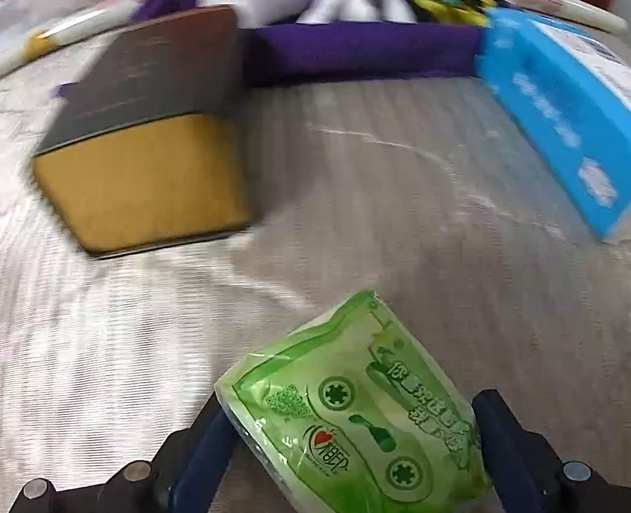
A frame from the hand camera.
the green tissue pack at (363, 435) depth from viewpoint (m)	0.09
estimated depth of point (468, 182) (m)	0.18
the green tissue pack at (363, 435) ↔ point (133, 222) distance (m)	0.12
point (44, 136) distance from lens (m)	0.11
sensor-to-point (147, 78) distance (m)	0.12
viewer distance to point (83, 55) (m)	0.31
